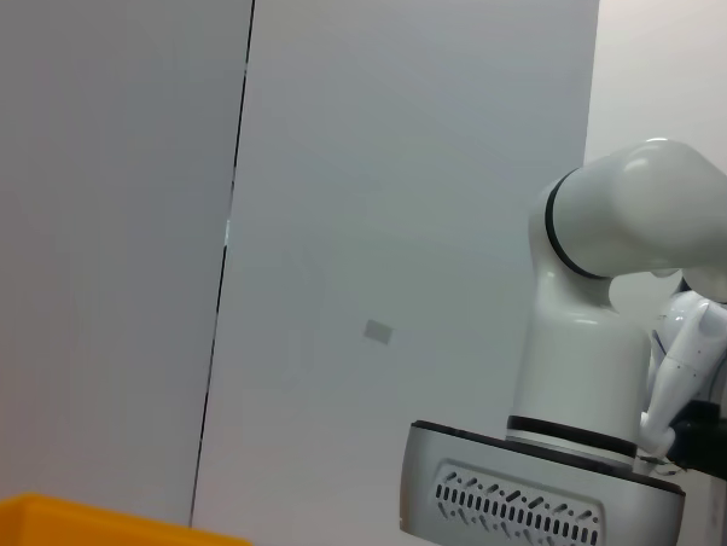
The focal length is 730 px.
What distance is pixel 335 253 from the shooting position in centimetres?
84.9

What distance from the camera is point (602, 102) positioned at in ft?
8.955

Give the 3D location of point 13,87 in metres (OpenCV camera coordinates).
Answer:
(-0.254, -0.135, 0.537)

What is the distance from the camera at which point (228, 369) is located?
2.837 feet

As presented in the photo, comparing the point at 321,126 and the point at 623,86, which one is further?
the point at 623,86

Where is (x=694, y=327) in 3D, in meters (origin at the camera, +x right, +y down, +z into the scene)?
(0.784, 0.130, 1.773)

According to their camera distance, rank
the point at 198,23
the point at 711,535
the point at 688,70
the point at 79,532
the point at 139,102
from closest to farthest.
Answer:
1. the point at 79,532
2. the point at 139,102
3. the point at 198,23
4. the point at 711,535
5. the point at 688,70

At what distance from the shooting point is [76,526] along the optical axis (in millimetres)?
525

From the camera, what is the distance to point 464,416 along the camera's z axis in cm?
81.0

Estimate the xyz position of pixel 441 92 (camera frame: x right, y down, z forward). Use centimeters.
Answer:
(8.8, -20.5, 83.8)

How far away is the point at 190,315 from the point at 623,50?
2366mm

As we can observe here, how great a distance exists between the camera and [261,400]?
85.5cm

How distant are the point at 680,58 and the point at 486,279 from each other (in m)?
2.219

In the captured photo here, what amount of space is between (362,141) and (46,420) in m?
0.451

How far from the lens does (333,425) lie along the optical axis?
0.837m

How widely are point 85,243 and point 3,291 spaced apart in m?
0.099

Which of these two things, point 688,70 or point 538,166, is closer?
point 538,166

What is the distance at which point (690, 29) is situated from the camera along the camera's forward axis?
8.704ft

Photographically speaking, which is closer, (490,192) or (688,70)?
(490,192)

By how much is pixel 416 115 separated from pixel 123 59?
32.9cm

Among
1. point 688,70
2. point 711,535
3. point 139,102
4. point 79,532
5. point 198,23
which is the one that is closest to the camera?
point 79,532

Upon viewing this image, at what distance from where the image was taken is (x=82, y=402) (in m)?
0.645

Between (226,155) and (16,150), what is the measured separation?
1.100 ft
